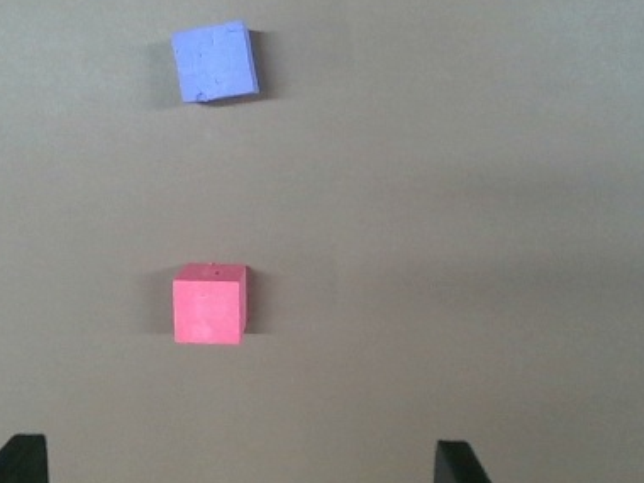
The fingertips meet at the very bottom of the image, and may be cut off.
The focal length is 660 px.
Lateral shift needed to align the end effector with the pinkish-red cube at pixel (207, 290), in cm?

Left: 5.8 cm.

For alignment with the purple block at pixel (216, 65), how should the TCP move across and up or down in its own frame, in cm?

Left: 4.6 cm / up: 16.5 cm.

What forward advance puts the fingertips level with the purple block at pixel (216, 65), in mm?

~399 mm.

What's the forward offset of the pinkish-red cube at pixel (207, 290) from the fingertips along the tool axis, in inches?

~16.5 in.

